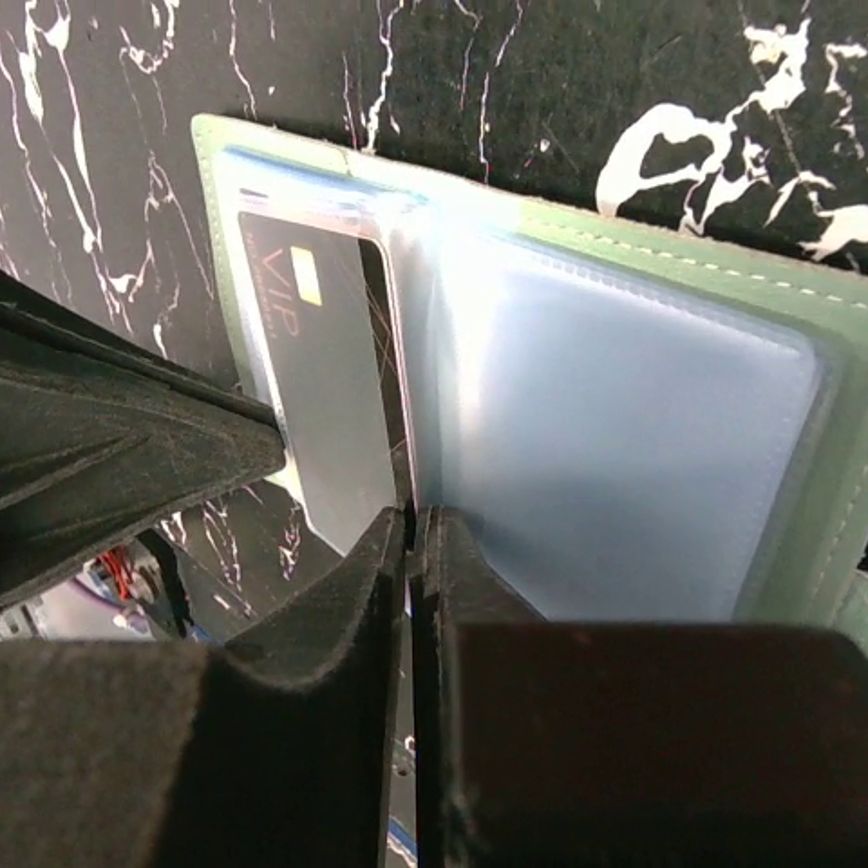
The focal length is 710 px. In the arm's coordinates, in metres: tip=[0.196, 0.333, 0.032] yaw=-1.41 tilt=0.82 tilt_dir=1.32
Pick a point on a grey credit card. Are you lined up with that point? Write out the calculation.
Grey credit card: at (317, 279)
Where the gripper would land if lowered straight down: (470, 485)
Gap right in the picture ≈ -0.027 m
Gap up in the picture ≈ 0.045 m
Picture right, in the arm's axes = (cos(yaw), sin(yaw)) = (cos(-1.41), sin(-1.41)) = (0.160, -0.987)
Picture up, in the arm's axes = (-sin(yaw), cos(yaw)) = (0.987, 0.160)
Move = gap right × picture right + gap up × picture up = -0.027 × (0.160, -0.987) + 0.045 × (0.987, 0.160) = (0.040, 0.034) m
Target = tip + move = (0.196, 0.333) + (0.040, 0.034) = (0.236, 0.367) m
Distance to move = √(0.040² + 0.034²) = 0.052 m
Lined up (within 0.02 m)? 0.052 ≥ 0.02, so no
